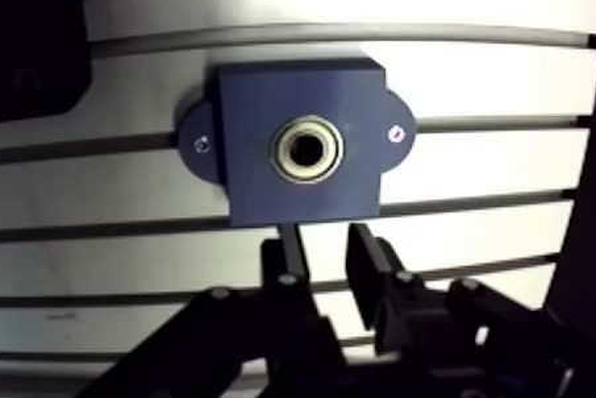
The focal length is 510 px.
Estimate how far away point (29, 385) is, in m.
0.33
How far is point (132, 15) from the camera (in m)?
0.22
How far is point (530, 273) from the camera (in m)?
0.30
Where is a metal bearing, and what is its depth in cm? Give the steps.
Pixel: (307, 145)
Edge pixels: (273, 150), (342, 150)
Span in pixels = 342 - 273 = 69 px
Actual span ≈ 3.2 cm
Depth = focal length · actual span / span in pixels = 510 · 3.2 / 69 = 23.7 cm
